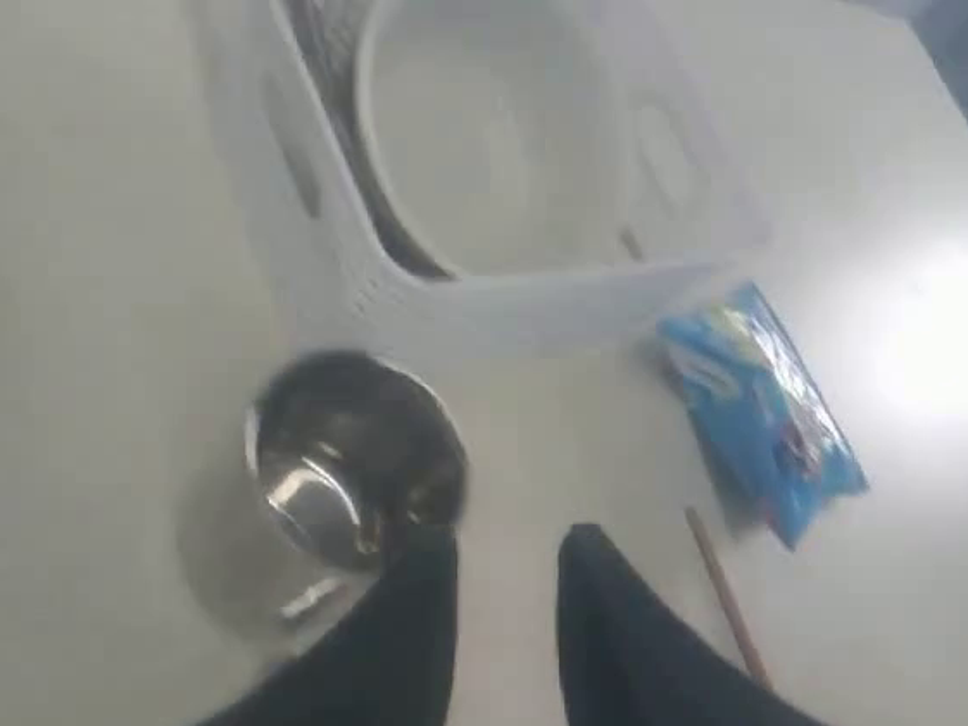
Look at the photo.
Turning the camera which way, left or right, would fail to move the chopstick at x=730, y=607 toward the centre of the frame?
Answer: left
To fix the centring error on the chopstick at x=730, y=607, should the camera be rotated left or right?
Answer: right
